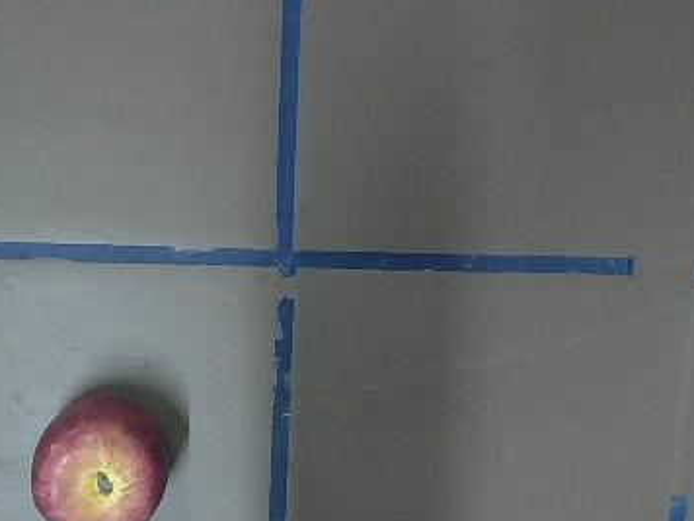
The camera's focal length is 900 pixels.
Q1. Find the distance between the surface at 691,283 and the camera. Answer in mm. Leave out the unit.
A1. 542

Q2. What distance separates the surface at 254,145 from the camera? Answer in mm. Leave out the unit.
A2. 502

Q3. What distance is the surface at 679,225 from the camera at? Answer in mm. Leave out the unit.
A3. 538

